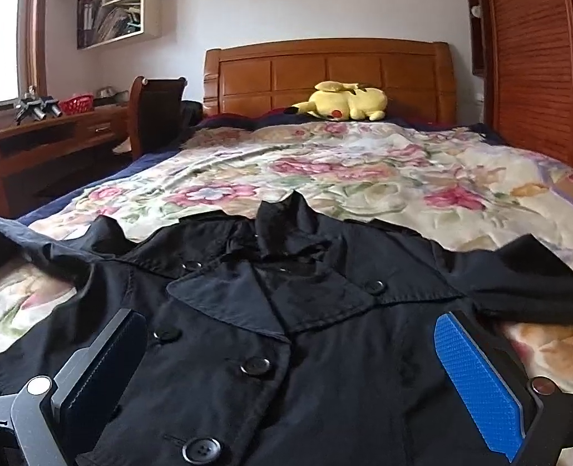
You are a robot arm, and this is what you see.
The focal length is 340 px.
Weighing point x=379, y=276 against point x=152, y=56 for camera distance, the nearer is point x=379, y=276.
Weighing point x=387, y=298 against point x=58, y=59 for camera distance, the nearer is point x=387, y=298.
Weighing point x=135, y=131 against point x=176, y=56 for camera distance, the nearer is point x=135, y=131.
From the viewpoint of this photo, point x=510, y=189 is 0.63 meters away.
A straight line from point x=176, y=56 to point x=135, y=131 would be 0.98 meters long.
